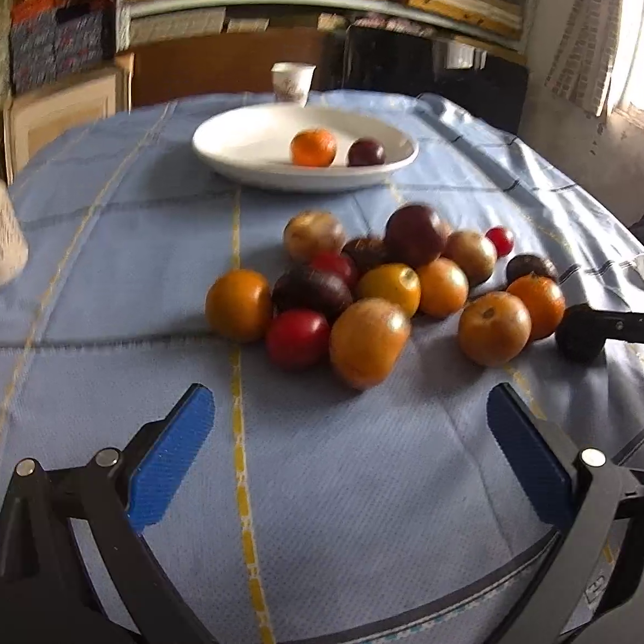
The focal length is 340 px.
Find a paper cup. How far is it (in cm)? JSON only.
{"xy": [292, 78], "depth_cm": 46.8}
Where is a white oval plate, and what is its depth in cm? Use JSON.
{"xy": [246, 142], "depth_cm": 37.5}
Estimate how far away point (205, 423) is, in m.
0.100
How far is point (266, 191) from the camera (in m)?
0.300
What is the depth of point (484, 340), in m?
0.167
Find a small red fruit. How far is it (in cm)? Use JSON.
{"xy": [298, 337], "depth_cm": 15.9}
